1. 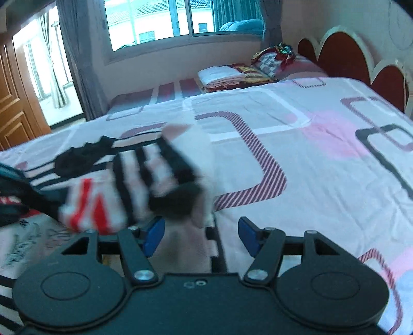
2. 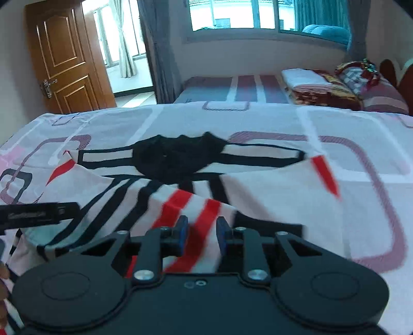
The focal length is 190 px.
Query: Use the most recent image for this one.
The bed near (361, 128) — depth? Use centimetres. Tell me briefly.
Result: The camera is 30.9 cm from the bed near (361, 128).
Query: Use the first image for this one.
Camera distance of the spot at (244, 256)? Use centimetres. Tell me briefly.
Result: Estimated at 16.9 cm.
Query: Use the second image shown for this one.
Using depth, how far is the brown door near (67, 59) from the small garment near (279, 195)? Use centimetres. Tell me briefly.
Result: Somewhere around 225.7 cm.
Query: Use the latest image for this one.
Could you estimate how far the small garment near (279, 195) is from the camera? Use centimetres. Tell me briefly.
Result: Maybe 20.2 cm.
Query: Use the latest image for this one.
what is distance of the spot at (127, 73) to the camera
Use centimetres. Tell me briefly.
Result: Roughly 306.8 cm.
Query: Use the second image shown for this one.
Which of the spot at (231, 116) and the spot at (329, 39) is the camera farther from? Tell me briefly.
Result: The spot at (329, 39) is the more distant one.
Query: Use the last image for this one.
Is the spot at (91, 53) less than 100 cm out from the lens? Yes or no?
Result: no
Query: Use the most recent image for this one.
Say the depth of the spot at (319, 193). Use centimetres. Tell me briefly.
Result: That's 19.6 cm.
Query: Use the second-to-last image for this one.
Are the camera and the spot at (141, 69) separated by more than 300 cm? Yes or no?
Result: no
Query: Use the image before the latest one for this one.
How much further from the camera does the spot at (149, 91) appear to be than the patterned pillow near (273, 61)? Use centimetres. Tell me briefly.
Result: The spot at (149, 91) is farther by 37.8 cm.
